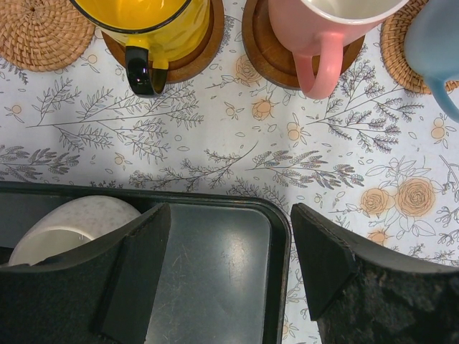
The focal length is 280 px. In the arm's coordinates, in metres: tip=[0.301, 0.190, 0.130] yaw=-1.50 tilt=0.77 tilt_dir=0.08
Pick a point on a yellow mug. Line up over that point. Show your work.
Yellow mug: pixel (143, 18)
Where the gripper would land: (234, 181)
Offset right in the picture ≈ -0.076 m
Offset up in the picture ≈ 0.144 m
Picture right, in the arm's axes = (cos(yaw), sin(yaw)) = (cos(-1.50), sin(-1.50)) = (0.071, -0.997)
Picture up, in the arm's axes = (-sin(yaw), cos(yaw)) = (0.997, 0.071)
Move = offset right * picture right + offset up * picture up = -0.076 * (0.071, -0.997) + 0.144 * (0.997, 0.071) = (0.138, 0.086) m
Goal = tip + move = (0.301, 0.190) + (0.138, 0.086) = (0.439, 0.276) m
Distance to move = sqrt(0.138^2 + 0.086^2) = 0.163 m
Lined up before the move (within 0.02 m)? 0.163 >= 0.02, so no
